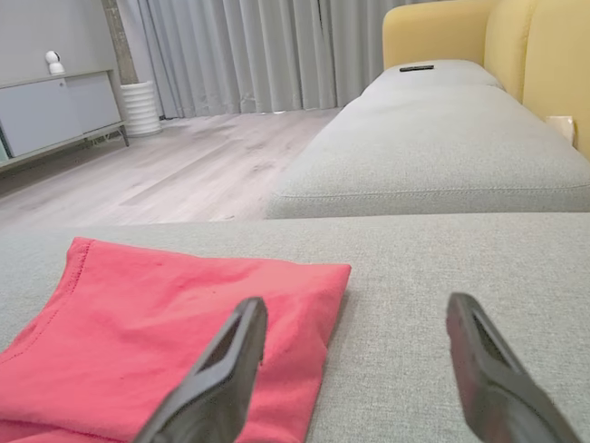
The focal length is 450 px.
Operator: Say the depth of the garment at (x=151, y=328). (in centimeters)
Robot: It's roughly 27.0 centimeters from the lens.
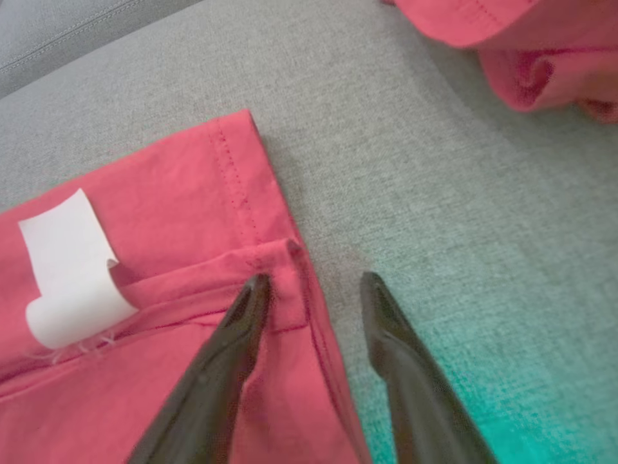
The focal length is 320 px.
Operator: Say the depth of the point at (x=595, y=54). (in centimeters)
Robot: It's roughly 7.9 centimeters from the lens.
